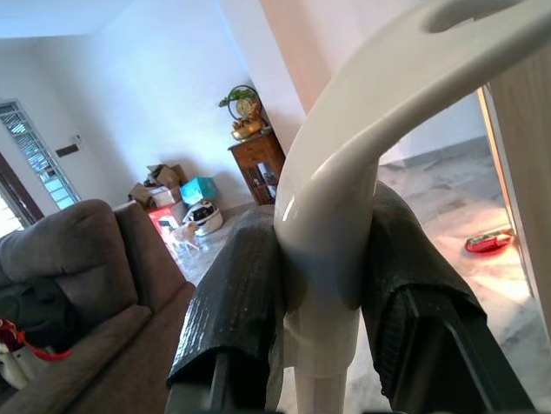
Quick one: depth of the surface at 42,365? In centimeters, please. approx. 105.6 centimeters
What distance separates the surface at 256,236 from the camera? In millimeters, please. approx. 73 millimeters
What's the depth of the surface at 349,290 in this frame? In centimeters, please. approx. 7.9 centimeters
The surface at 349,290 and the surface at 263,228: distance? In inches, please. approx. 0.9 inches
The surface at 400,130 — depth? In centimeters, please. approx. 5.7 centimeters
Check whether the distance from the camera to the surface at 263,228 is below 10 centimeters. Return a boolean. true
